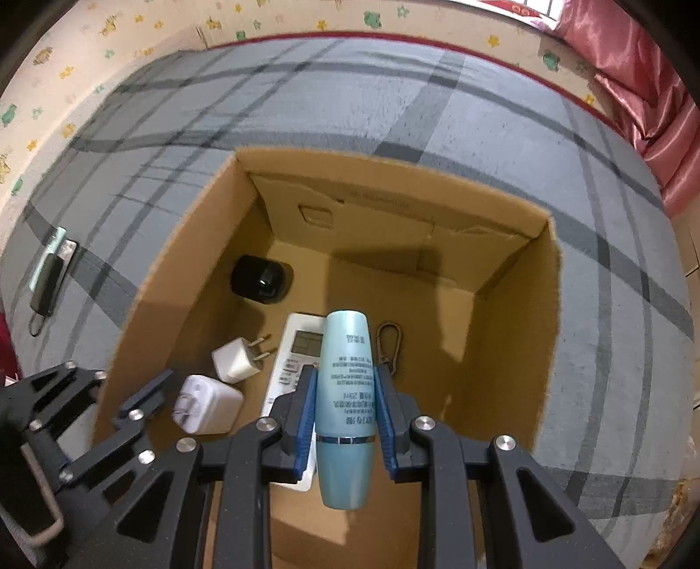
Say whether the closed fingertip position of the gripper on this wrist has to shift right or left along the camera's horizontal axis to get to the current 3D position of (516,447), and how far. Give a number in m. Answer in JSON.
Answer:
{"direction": "right", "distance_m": 0.050}

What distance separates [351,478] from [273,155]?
18.7 centimetres

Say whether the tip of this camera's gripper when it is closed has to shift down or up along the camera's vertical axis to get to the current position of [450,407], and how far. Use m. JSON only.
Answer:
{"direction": "down", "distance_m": 0.044}

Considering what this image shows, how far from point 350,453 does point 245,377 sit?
0.14 metres

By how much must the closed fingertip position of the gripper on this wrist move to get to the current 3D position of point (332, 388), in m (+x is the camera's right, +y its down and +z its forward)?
(-0.006, -0.004, -0.029)

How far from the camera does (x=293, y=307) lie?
0.23 m

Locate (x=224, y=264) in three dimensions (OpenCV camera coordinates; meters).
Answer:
(-0.095, -0.031, 0.195)

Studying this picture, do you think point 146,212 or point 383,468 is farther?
point 146,212

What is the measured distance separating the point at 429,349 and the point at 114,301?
362 millimetres

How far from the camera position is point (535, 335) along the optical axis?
11.2 centimetres

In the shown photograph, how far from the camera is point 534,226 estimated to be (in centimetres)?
12.4

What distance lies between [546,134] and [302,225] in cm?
47.7

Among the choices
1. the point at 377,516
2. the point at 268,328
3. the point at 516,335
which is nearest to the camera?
the point at 516,335

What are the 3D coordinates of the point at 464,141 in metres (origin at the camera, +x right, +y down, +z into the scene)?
(0.166, -0.228, 0.300)

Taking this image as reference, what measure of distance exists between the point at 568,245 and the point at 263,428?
34.9 centimetres

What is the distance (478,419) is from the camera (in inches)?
5.95

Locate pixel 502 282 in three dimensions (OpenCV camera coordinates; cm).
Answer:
(12.1, -1.7, 18.3)

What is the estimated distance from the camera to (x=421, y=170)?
13.2 cm

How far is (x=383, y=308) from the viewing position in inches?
8.80

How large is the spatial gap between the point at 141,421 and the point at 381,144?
0.37 meters

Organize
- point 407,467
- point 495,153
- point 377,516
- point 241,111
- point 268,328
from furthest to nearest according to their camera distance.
point 241,111 > point 495,153 > point 268,328 > point 377,516 > point 407,467

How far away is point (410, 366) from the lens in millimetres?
204

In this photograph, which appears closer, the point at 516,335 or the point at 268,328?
the point at 516,335

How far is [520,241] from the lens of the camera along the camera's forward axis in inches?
5.58

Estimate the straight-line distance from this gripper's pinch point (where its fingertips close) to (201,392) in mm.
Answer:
109

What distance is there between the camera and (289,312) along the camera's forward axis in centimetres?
22.9

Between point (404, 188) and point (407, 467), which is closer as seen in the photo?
point (407, 467)
